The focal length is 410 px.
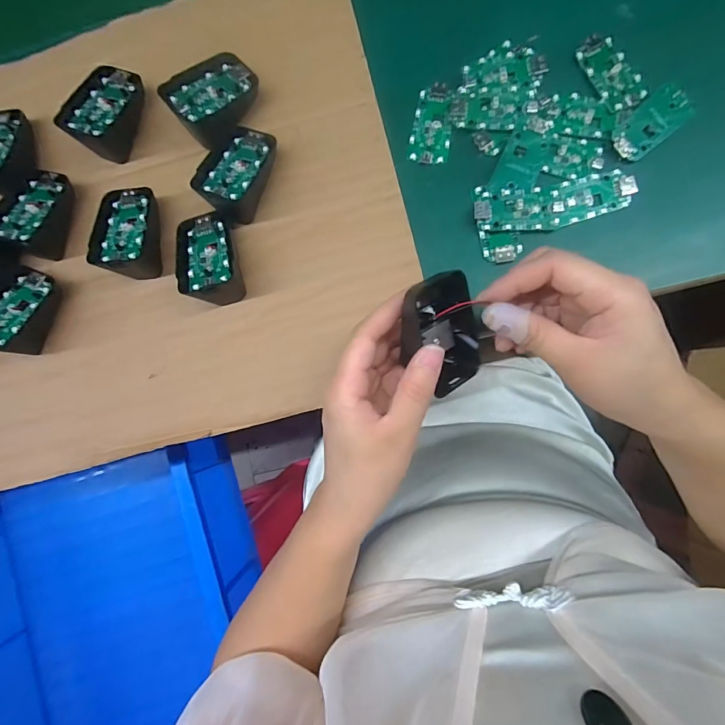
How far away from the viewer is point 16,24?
1392 millimetres

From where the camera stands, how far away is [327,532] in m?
0.242

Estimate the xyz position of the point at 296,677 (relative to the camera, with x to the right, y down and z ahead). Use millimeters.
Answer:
(-40, 190, 245)

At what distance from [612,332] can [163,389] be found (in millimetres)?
315

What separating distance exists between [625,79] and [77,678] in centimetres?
95.3

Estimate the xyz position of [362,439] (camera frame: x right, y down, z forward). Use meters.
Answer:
(0.000, 0.041, 0.219)

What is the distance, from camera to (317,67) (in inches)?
13.06

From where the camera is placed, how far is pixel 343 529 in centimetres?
23.8

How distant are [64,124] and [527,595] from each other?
1.510 feet

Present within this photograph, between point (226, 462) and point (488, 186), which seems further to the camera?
point (226, 462)

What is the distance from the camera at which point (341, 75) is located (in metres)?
0.330

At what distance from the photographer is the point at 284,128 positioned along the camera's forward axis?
331mm

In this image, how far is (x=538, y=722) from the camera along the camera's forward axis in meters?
0.175

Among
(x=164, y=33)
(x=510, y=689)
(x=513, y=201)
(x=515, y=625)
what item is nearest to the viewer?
(x=510, y=689)

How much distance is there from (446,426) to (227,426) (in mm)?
225

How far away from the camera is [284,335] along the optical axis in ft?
1.070

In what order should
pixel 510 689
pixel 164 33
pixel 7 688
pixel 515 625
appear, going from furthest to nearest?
pixel 7 688
pixel 164 33
pixel 515 625
pixel 510 689

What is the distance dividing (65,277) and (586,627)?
1.470ft

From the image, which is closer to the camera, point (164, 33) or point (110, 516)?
point (164, 33)

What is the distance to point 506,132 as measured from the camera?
0.310 meters

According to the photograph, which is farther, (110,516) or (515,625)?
(110,516)

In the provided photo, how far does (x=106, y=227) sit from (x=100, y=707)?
69.1 centimetres

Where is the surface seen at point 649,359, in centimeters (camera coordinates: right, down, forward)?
(14.1, -0.1, 20.0)
